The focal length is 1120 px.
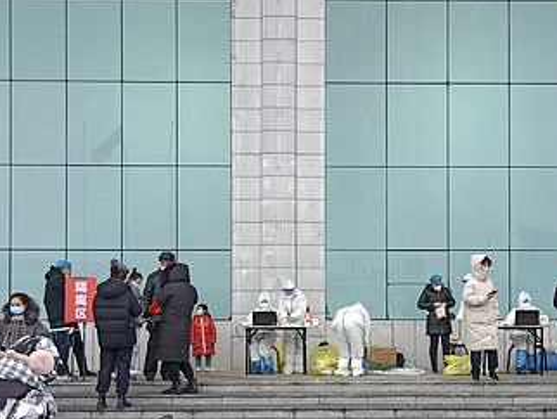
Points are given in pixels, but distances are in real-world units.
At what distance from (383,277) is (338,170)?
7.22ft

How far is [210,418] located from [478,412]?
11.0ft

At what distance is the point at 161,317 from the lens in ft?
47.6

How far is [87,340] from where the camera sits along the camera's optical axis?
20.7 metres

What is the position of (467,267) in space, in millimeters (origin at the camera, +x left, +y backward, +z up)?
(-3549, -20782, -1080)

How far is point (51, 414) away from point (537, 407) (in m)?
9.00

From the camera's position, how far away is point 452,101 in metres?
21.3

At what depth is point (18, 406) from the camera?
19.2 ft

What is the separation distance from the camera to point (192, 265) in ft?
69.1

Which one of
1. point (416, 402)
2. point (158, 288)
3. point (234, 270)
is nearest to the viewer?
point (416, 402)

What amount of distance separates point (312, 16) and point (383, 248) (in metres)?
4.59

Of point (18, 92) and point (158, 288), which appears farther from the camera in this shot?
point (18, 92)

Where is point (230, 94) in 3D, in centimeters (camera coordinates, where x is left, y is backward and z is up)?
(88, -2144, 216)

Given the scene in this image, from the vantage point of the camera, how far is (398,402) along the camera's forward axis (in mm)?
13977

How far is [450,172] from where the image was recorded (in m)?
21.1

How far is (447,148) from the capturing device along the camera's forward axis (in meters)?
21.2

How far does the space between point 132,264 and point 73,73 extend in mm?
3753

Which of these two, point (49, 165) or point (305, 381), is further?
point (49, 165)

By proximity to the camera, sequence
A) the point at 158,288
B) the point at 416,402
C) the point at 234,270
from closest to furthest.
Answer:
the point at 416,402 < the point at 158,288 < the point at 234,270

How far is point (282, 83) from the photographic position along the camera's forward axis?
21348 mm

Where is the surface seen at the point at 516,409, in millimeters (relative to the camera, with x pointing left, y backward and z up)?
(-2974, -13719, -2500)

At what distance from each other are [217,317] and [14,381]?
15037 millimetres

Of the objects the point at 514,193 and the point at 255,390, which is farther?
the point at 514,193
